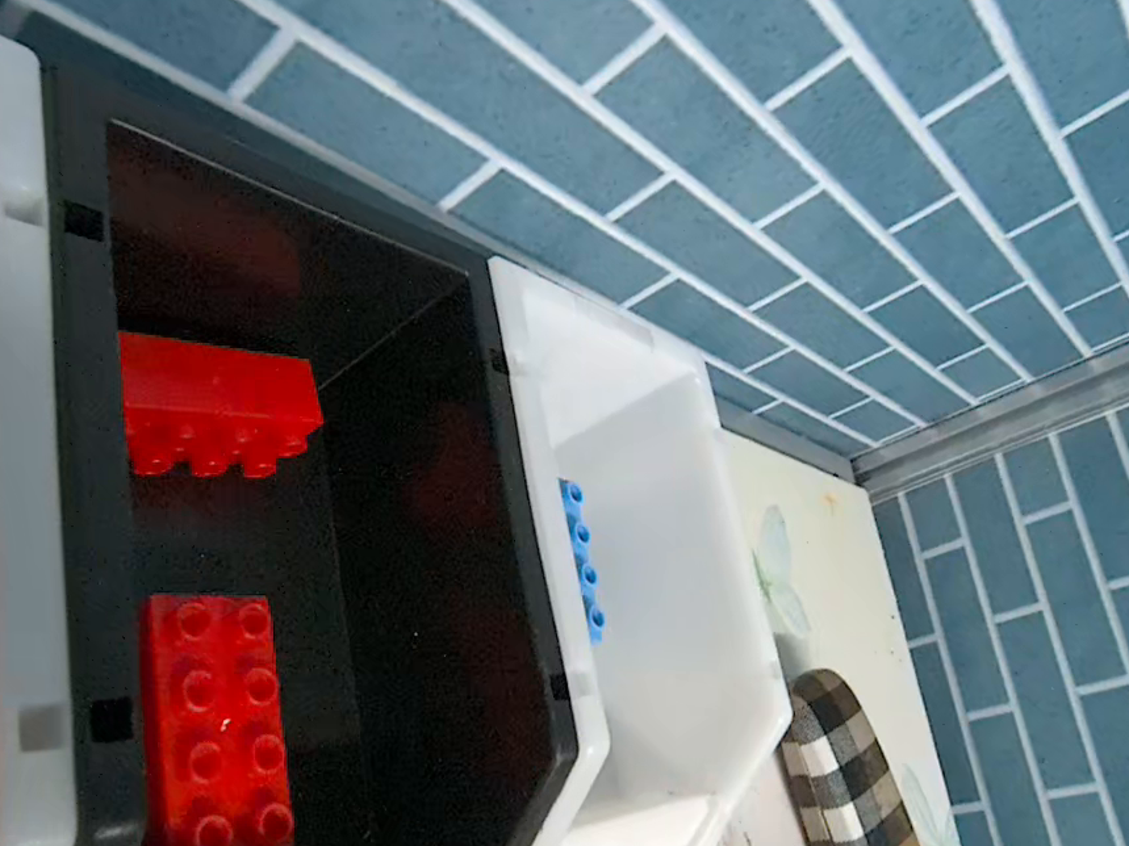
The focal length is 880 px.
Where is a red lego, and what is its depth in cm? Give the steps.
Pixel: (217, 406)
Edge pixels: (218, 474), (221, 348)
Size in pixels = √((221 − 218)² + (474 − 348)²) = 126 px
True size ≈ 3.3 cm
Distance from the camera = focal length × true size / size in pixels = 880 × 3.3 / 126 = 23.0 cm
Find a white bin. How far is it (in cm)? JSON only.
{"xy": [681, 707], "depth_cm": 33.9}
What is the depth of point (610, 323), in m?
0.311
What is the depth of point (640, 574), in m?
0.356
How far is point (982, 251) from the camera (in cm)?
48.1
